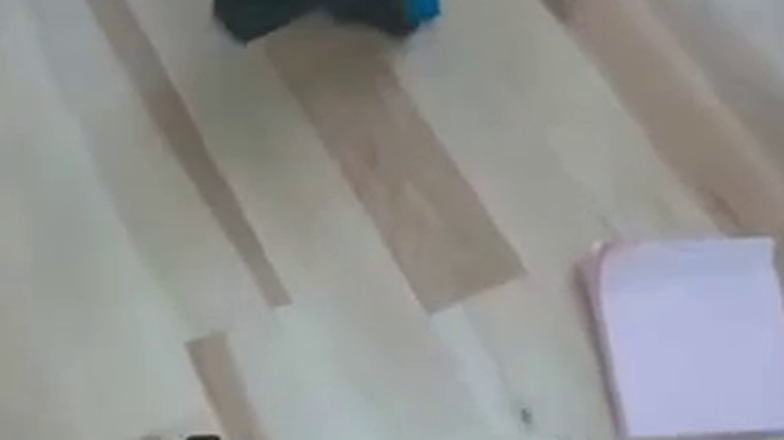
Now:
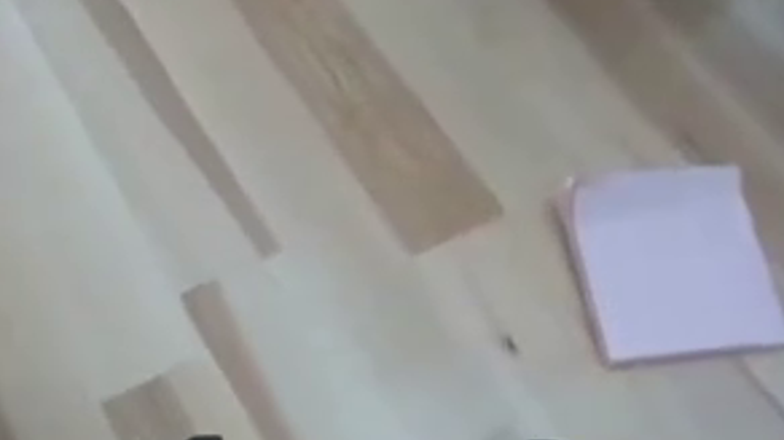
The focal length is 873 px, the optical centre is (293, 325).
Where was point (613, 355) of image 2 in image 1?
[632, 433]
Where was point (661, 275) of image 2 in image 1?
[687, 350]
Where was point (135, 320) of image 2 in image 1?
[136, 370]
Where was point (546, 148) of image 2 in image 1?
[572, 205]
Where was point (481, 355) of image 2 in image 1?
[495, 425]
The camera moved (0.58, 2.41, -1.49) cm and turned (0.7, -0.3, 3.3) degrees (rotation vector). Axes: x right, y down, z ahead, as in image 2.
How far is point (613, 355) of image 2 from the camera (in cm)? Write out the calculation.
Same point in image 1: (632, 433)
Lens distortion: small
Corrected for the turn = (632, 433) rotated by (-0.7, 0.3, -3.3) degrees = (644, 424)
Shift in y = 424 - 355 = 69 px
Pixels from centre = 424 - 325 = 99 px
Depth = (focal length * move down - pixels from centre * move ahead) / shift = (873 * 2.41 - 99 * (-1.49)) / 69 = (2103.93 - (-147.51)) / 69 = 2251.44 / 69 = 32.6 cm
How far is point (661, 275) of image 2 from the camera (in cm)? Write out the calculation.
Same point in image 1: (687, 350)
Lens distortion: small
Corrected for the turn = (687, 350) rotated by (-0.7, 0.3, -3.3) degrees = (694, 338)
Shift in y = 338 - 275 = 63 px
Pixels from centre = 338 - 325 = 13 px
Depth = (focal length * move down - pixels from centre * move ahead) / shift = (873 * 2.41 - 13 * (-1.49)) / 63 = (2103.93 - (-19.37)) / 63 = 2123.3 / 63 = 33.7 cm
